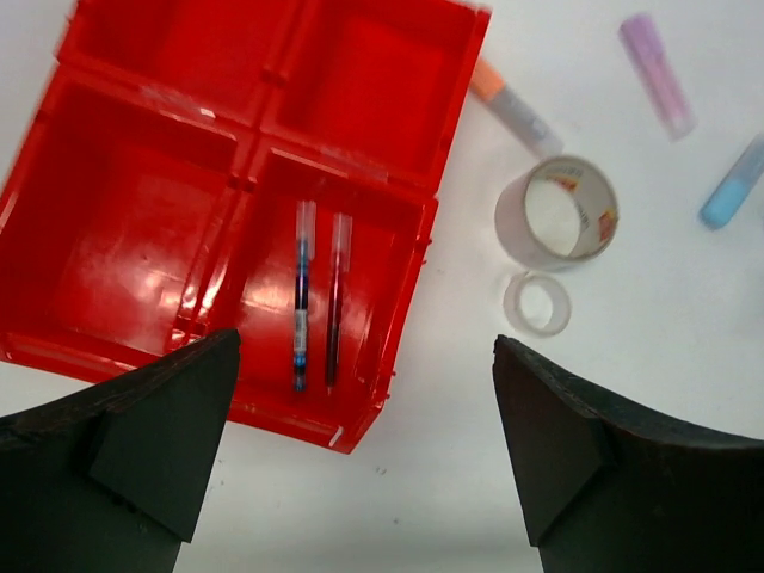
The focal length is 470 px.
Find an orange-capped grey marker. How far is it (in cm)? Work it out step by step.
Location: (513, 105)
Opposite edges: (502, 122), (524, 101)
Size in pixels = √((524 − 502)² + (122 − 101)²) = 30 px
Real size ≈ 2.4 cm
Distance = focal length × real size ÷ size in pixels = 470 × 2.4 ÷ 30 = 37.6 cm
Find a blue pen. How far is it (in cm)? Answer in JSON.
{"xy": [301, 295], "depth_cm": 34.7}
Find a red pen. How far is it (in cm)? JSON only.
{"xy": [334, 299], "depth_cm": 35.4}
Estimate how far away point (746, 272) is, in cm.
43.5
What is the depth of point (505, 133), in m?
0.401
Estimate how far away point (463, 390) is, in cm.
37.4
